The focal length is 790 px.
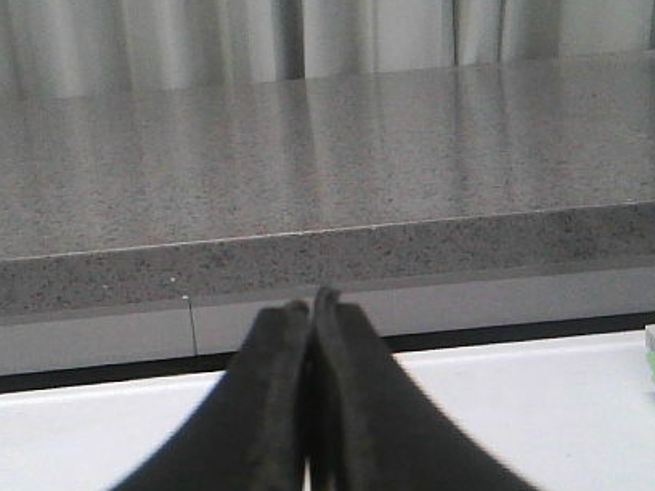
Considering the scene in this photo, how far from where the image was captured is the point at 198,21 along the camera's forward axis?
1.059m

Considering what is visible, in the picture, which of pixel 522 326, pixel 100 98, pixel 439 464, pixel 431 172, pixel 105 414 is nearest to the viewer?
pixel 439 464

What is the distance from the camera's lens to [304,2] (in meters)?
1.048

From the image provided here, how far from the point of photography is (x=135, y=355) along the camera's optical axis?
1.814 ft

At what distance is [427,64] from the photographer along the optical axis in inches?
42.75

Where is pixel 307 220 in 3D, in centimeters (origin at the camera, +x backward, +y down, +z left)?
(-53.7, -1.7, 1.4)

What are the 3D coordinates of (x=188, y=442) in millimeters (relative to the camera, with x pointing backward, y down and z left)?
(-82, 20, 14)

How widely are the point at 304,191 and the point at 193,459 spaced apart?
524 mm

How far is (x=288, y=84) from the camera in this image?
104.5 cm

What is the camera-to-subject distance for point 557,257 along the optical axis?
53.2 centimetres

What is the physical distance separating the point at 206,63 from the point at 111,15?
0.470ft

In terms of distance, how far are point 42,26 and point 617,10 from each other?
805mm

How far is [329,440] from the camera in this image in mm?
99

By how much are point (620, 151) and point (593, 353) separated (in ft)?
0.592

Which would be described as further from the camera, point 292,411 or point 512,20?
point 512,20

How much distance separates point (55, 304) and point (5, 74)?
682 mm

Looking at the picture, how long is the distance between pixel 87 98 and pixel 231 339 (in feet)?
2.048

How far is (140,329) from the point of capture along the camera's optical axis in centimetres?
54.4

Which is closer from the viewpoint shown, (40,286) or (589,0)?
(40,286)

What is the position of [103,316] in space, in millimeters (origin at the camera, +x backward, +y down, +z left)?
(-533, 48, 151)

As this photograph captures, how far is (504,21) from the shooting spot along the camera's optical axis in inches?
42.63

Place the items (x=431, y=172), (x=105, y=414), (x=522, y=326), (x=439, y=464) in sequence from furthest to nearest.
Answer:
(x=431, y=172) > (x=522, y=326) > (x=105, y=414) > (x=439, y=464)

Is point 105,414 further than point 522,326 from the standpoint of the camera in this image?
No
